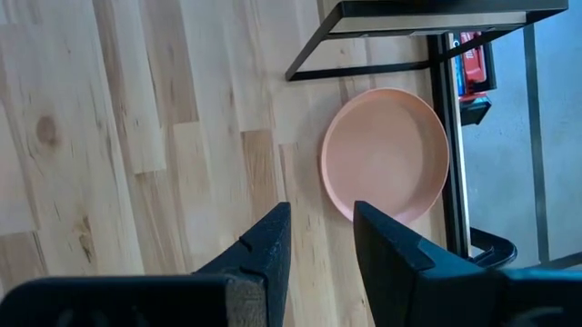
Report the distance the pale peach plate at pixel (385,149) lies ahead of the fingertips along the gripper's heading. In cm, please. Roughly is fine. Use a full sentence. Ignoring sideways offset, the pale peach plate at pixel (385,149) is ahead of the fingertips along the gripper's axis by 29 centimeters.
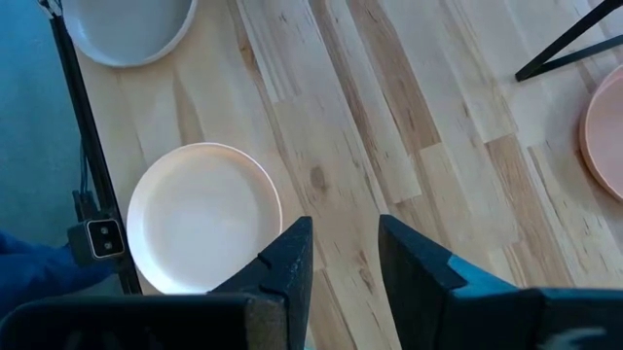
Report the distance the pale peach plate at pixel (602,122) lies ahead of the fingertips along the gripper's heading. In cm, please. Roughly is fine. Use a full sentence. Ignoring sideways offset, the pale peach plate at pixel (602,122) is ahead of the fingertips along the gripper's axis by 26 centimeters.
